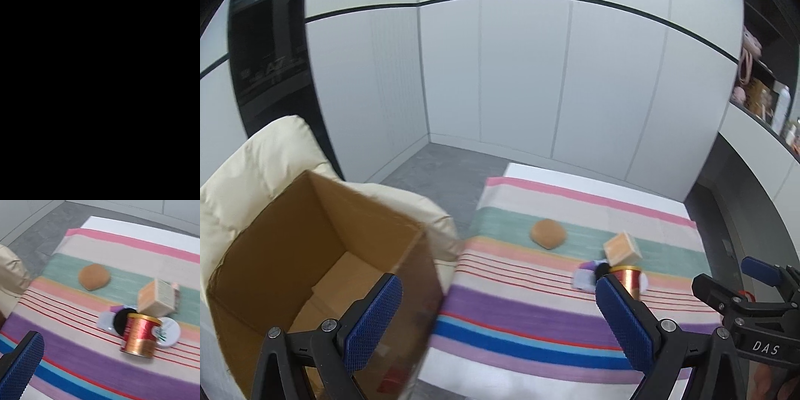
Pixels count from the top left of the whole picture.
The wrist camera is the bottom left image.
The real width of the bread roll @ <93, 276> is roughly 2.7 inches.
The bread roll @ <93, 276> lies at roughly 16.4 inches from the camera.
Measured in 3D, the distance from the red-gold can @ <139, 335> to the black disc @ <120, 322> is 2.2 inches.
